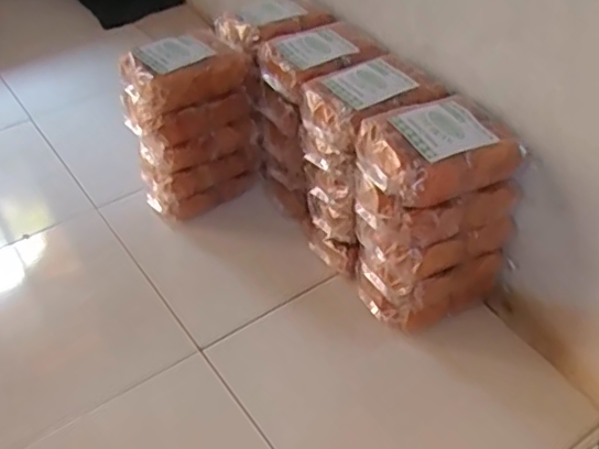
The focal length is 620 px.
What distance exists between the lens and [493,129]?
0.788 m

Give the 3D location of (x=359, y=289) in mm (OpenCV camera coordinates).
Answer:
(88, 97, 927)

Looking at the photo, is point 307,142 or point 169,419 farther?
point 307,142

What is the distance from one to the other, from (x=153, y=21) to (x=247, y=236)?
100.0 cm

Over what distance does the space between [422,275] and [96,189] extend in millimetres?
1054

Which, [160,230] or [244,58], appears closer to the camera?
[244,58]

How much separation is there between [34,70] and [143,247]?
26.86 inches

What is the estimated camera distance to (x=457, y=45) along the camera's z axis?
0.850 metres

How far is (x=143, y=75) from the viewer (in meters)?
0.941

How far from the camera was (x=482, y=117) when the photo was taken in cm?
79.3

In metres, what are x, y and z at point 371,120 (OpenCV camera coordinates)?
(0.089, -0.129, 0.779)

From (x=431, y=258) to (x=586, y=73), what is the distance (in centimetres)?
27.8

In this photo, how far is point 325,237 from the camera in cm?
98.5

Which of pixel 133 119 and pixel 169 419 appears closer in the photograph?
pixel 169 419

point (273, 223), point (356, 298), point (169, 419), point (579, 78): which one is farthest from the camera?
point (273, 223)

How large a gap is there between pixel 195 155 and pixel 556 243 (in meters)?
0.558

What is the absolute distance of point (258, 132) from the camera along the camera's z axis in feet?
3.558

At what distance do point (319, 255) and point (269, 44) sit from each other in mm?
343

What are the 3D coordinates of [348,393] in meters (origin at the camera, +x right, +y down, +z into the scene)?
(0.069, 0.238, 0.881)

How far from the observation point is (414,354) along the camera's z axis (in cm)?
88.9

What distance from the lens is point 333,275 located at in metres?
0.982

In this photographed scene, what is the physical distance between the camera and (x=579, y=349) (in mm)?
818

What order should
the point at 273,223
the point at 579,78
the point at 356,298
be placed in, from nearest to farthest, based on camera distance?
the point at 579,78, the point at 356,298, the point at 273,223
